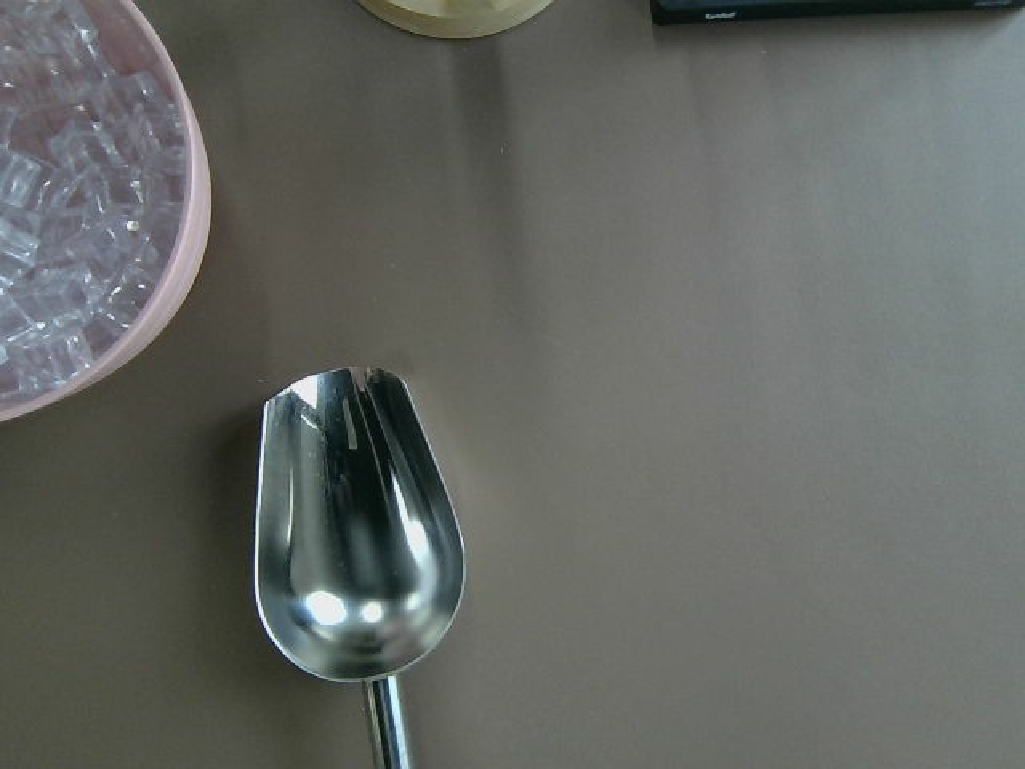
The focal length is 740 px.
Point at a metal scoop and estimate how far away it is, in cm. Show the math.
Location: (361, 569)
Endpoints: (255, 568), (463, 568)
Apparent size = 463 - 255 = 208 px
Real size ≈ 9.7 cm
Distance = focal length * real size / apparent size = 740 * 9.7 / 208 = 34.5 cm
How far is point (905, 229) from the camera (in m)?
0.398
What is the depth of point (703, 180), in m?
0.393
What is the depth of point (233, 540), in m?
0.379
